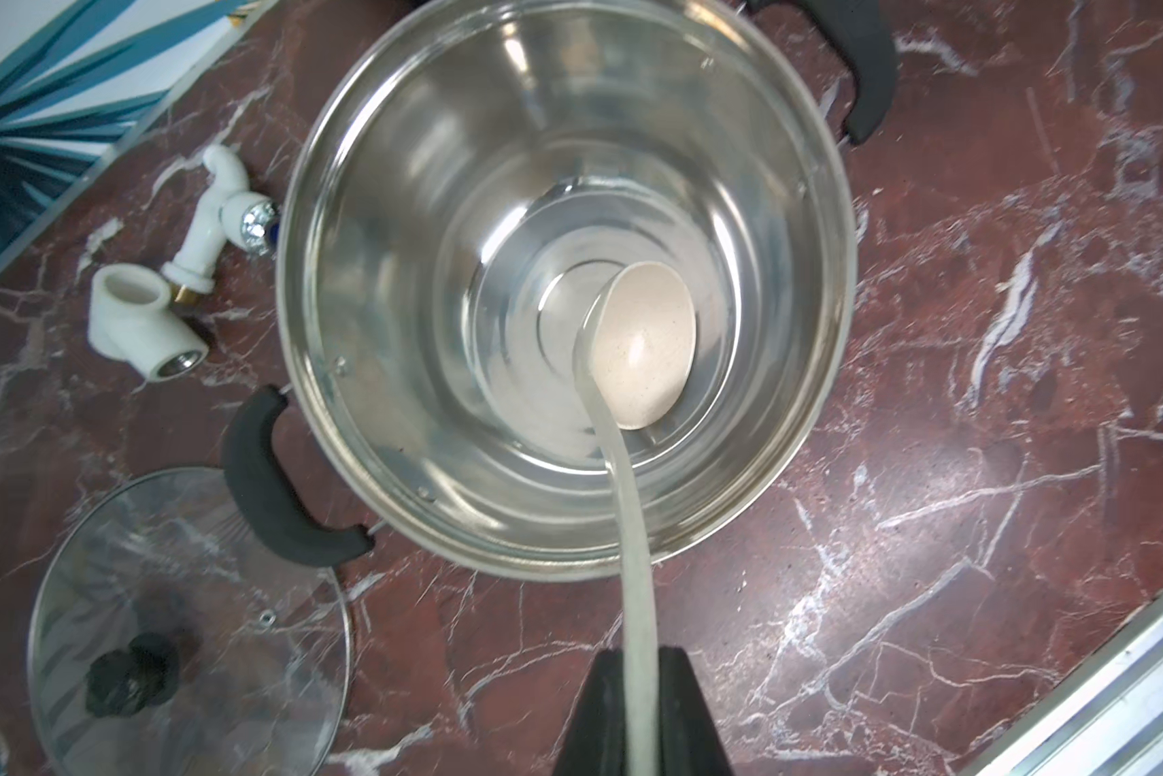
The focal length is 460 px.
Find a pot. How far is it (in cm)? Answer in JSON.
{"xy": [541, 143], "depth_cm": 27.3}
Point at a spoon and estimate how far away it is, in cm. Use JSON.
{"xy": [632, 355], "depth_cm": 25.9}
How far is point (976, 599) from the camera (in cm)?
29.5
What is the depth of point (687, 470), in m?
0.26
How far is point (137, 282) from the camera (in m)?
0.30
